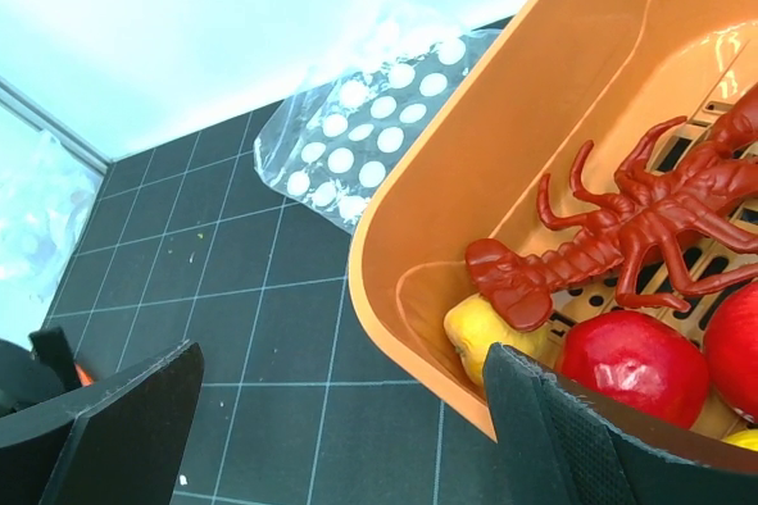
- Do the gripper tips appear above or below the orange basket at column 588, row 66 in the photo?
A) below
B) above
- A
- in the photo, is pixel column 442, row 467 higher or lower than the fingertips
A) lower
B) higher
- A
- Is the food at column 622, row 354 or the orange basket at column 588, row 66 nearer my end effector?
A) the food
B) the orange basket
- A
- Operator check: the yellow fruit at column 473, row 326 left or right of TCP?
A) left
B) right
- B
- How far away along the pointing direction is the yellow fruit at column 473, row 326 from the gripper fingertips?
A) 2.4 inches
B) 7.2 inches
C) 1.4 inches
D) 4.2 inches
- D
